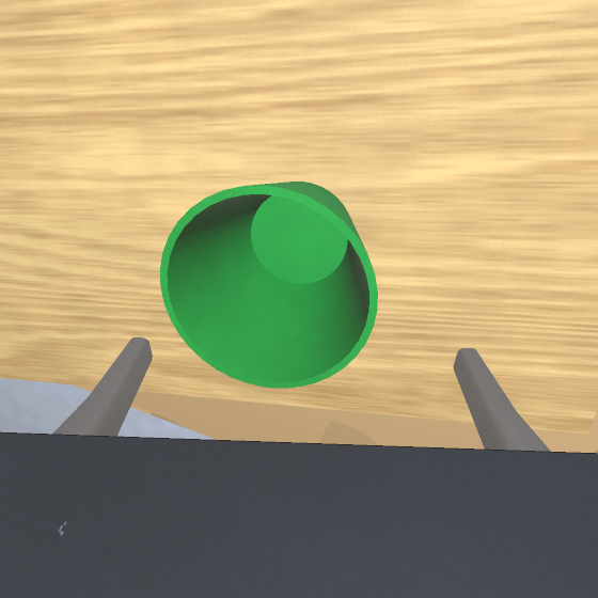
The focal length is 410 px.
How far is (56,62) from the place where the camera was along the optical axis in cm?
20.8

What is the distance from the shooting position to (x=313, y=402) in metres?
0.276

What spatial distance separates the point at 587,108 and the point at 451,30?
69 mm

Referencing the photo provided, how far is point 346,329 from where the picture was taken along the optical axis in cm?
17.5

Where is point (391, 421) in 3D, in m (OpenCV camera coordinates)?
(0.061, 0.081, 0.272)

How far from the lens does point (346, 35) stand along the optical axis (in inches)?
7.18

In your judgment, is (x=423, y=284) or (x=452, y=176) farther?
(x=423, y=284)

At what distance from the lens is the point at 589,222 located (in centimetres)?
19.9

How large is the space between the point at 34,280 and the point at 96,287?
0.145 ft

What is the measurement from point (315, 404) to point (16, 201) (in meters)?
0.224

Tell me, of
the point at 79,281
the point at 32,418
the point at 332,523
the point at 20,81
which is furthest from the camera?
the point at 32,418

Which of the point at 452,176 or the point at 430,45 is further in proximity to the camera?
the point at 452,176

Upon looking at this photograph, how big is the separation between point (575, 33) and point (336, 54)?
98 mm

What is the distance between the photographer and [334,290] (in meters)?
0.210

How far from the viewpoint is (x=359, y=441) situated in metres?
0.284

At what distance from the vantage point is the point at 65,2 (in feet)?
0.642

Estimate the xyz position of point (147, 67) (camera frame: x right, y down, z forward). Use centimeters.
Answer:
(-7.4, -11.4, 20.2)
